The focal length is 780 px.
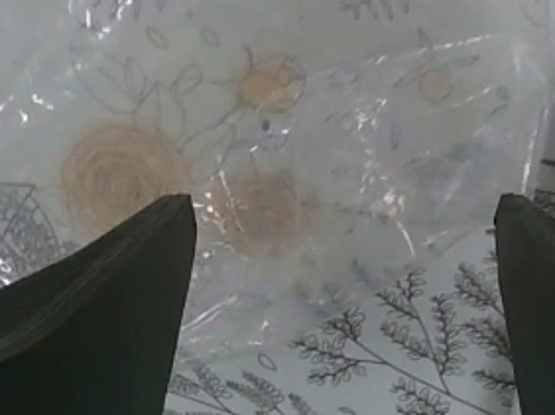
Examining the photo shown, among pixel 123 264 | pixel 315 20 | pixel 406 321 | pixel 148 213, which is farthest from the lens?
pixel 406 321

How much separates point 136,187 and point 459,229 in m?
0.097

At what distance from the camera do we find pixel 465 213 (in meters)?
0.220

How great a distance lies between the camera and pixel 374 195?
224 mm

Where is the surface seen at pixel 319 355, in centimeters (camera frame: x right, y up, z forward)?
(1.3, -4.5, 24.4)

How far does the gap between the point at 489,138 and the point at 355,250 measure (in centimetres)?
5.1

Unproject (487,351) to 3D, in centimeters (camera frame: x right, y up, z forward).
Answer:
(6.3, -4.3, 23.2)

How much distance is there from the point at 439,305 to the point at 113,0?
5.11 inches

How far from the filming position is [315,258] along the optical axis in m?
0.234

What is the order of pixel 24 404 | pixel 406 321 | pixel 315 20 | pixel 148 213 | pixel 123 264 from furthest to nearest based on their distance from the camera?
pixel 406 321 > pixel 315 20 > pixel 148 213 > pixel 123 264 > pixel 24 404

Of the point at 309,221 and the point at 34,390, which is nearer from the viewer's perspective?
the point at 34,390

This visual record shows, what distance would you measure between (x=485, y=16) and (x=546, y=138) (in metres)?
0.038

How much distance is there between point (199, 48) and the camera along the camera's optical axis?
0.721 ft

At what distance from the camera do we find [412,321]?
234 mm

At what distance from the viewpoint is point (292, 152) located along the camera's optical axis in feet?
0.736

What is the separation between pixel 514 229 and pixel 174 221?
0.196 ft

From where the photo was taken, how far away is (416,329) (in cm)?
23.5

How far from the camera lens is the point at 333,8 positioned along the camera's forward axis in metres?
0.208

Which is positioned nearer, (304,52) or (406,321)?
(304,52)

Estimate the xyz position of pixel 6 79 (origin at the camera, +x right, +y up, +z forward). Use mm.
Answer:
(-80, 38, 235)

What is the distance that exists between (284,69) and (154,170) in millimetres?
50

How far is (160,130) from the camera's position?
23.1cm

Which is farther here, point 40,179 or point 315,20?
point 40,179
